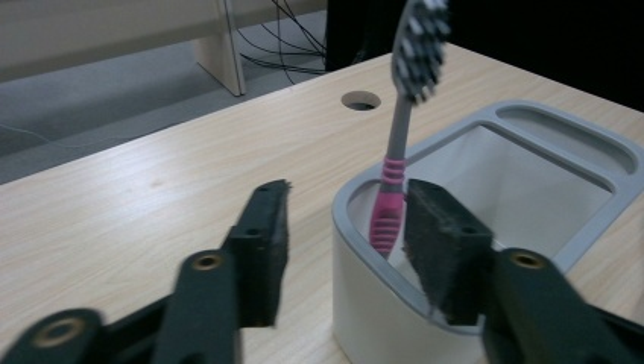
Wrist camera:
The range from the camera to the smooth grey plastic holder near (532, 175) is 176 millimetres.
Checking the pink-necked toothbrush near (398, 152) against the point at (107, 102), the farther from the camera turns out to be the point at (107, 102).
For the point at (52, 307) versus the point at (164, 122), the deeper object is the point at (164, 122).
The 3D distance between the pink-necked toothbrush near (398, 152) and the smooth grey plastic holder near (532, 175) comes to 118 millimetres.
